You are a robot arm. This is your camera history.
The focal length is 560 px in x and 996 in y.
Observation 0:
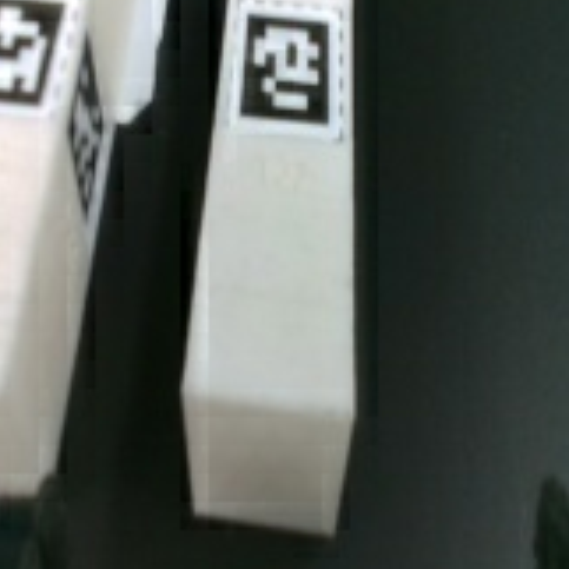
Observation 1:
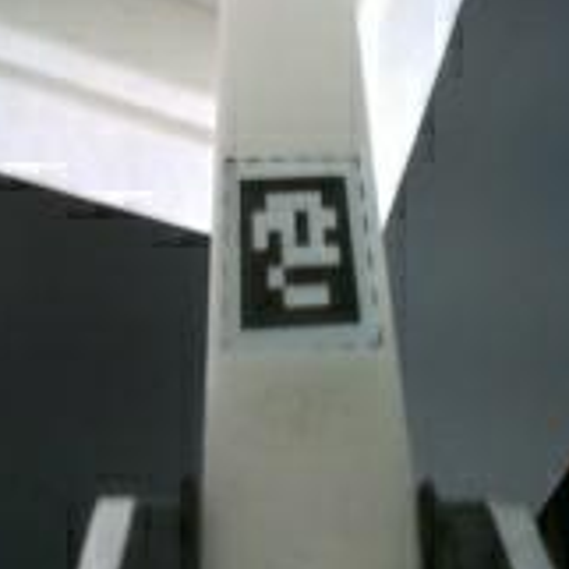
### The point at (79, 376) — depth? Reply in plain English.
25.2 cm or so.

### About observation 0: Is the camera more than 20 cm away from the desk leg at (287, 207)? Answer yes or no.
No

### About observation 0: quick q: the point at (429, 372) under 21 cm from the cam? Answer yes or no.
Yes

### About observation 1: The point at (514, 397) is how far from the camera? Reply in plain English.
Roughly 27.8 cm.

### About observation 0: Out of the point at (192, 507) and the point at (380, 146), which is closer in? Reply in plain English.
That's the point at (192, 507).

